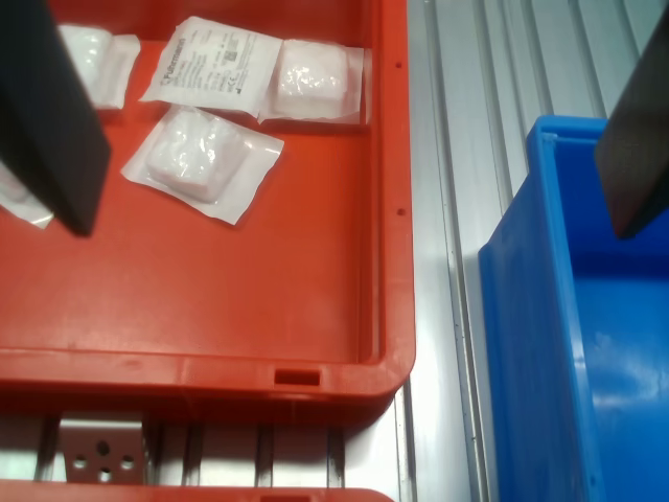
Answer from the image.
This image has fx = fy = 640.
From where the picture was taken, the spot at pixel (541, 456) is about 30.2 cm away.
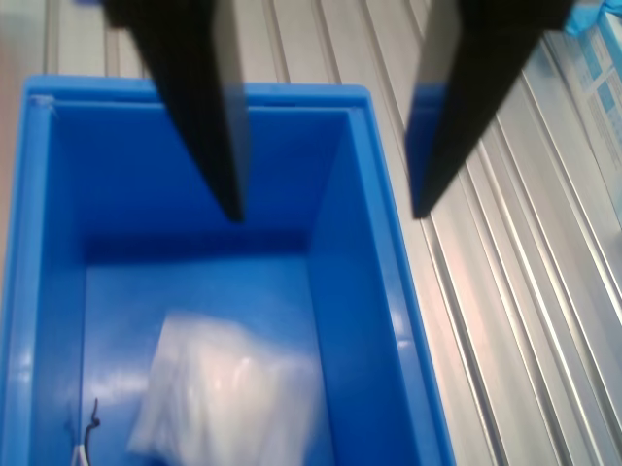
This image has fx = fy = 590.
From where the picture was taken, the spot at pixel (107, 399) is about 30.6 cm away.
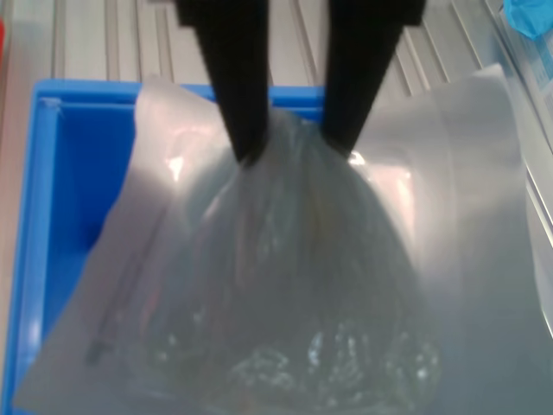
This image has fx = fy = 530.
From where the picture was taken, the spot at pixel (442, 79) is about 47.1 cm away.
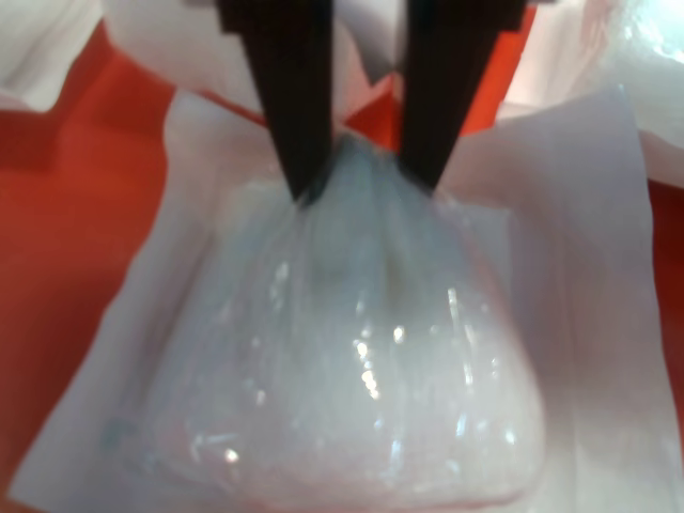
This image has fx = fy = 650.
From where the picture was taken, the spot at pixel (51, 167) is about 12.8 cm away.
